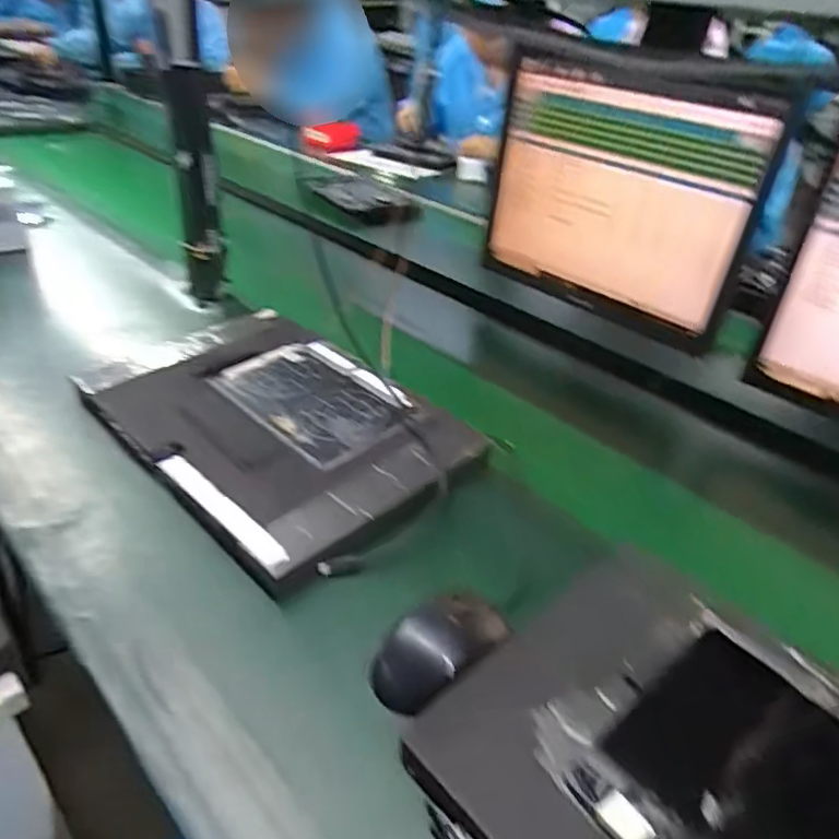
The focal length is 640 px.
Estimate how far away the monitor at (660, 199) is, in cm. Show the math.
Edge pixels: (513, 53), (783, 155)
Real size ~ 35.9 cm
Size in pixels = sqrt((783 - 513)**2 + (155 - 53)**2) = 289 px
Distance = focal length * real size / size in pixels = 640 * 35.9 / 289 = 79.5 cm
